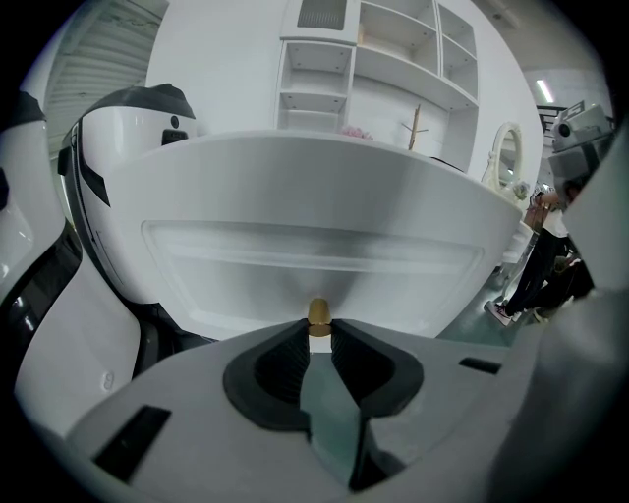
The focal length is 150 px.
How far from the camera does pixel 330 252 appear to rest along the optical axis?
0.350 ft

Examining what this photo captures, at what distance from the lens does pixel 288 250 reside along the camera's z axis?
10.4cm

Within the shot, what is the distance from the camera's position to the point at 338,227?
0.320ft

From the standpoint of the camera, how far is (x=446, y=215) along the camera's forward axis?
0.316ft

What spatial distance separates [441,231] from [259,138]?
0.484 feet

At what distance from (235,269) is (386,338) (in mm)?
115

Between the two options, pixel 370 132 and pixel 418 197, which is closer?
pixel 418 197

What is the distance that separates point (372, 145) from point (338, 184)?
0.103ft

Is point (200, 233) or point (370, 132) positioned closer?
point (200, 233)

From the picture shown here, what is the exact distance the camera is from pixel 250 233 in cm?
9.8

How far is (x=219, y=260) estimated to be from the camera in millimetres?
103

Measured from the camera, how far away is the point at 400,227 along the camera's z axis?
0.099m

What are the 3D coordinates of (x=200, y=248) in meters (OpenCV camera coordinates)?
(-0.090, -0.002, 0.099)

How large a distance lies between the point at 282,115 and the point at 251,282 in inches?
28.67

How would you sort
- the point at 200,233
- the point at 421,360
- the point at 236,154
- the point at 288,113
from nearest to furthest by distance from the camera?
the point at 421,360, the point at 236,154, the point at 200,233, the point at 288,113

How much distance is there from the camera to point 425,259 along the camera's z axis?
0.374 ft

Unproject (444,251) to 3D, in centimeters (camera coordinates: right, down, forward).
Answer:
(11.8, 0.1, 11.2)

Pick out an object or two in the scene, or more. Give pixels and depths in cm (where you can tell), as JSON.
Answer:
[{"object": "small brass knob", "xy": [319, 315], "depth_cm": 11.2}, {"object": "person", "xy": [550, 260]}]
